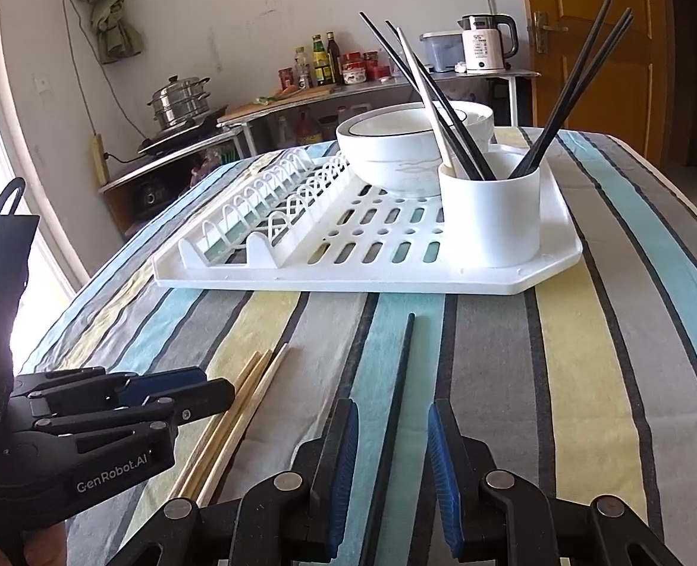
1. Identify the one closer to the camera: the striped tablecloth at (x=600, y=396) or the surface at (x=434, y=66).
striped tablecloth at (x=600, y=396)
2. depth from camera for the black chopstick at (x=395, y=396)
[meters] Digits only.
0.178
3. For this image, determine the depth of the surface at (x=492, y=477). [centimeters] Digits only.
7.0
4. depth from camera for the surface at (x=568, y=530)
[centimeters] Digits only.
5.4
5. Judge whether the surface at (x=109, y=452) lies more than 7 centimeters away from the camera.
Yes.
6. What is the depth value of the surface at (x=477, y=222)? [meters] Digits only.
0.212
